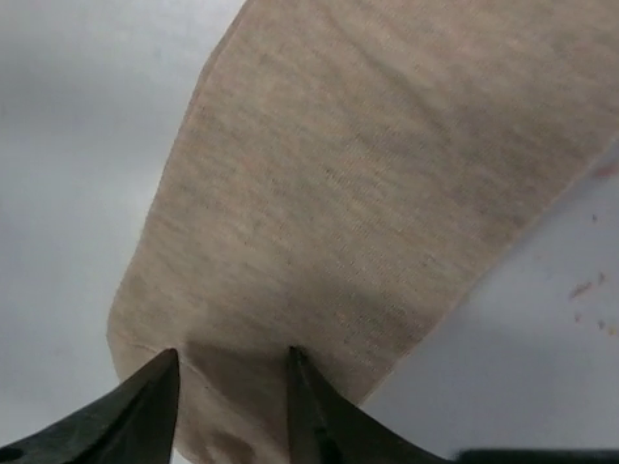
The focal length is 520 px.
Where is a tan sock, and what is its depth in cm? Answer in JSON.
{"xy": [374, 139], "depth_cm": 11.7}
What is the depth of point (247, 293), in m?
0.141
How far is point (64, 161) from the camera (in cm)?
15.0
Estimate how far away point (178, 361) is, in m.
0.143
